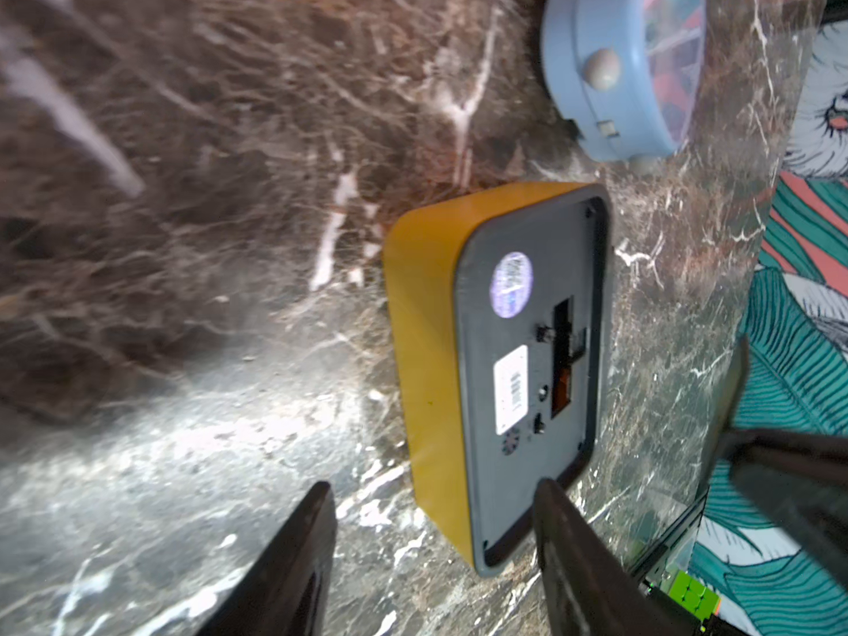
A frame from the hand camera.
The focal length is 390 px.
Q1. Is the light-blue gadget near (623,30) left or right of the robot hand?
A1. right

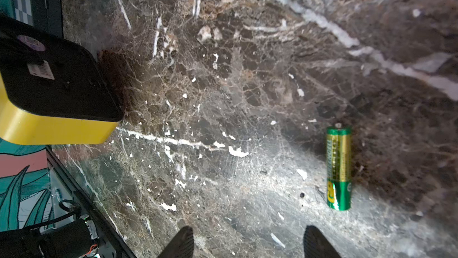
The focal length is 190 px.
Q2. Is the purple sticker near (32,43) left or right of the robot hand?
A2. left

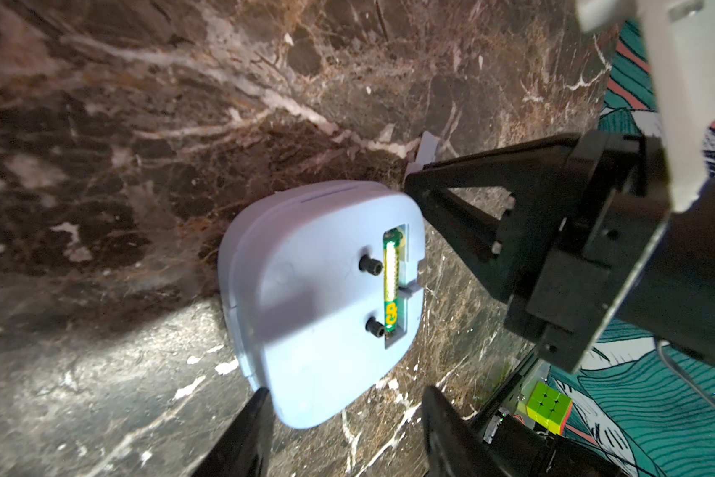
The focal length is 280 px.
Q3. Is the green battery near (392,237) left or right of the robot hand?
A3. right

